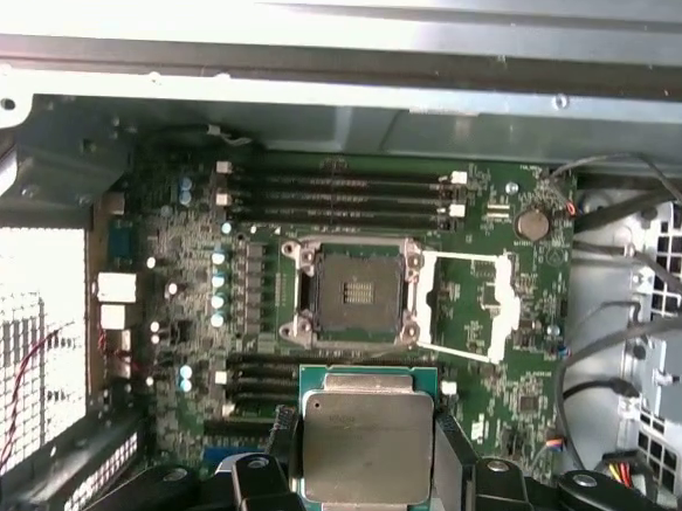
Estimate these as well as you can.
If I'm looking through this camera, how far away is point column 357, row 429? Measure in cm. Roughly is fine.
About 15 centimeters.
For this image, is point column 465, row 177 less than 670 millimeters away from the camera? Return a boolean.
True
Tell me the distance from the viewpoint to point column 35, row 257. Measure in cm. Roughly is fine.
About 23 centimeters.
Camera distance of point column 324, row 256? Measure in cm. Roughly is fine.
About 31 centimeters.
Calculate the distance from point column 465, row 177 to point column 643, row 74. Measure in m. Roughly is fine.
About 0.14 meters.
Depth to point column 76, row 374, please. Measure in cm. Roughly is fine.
About 27 centimeters.
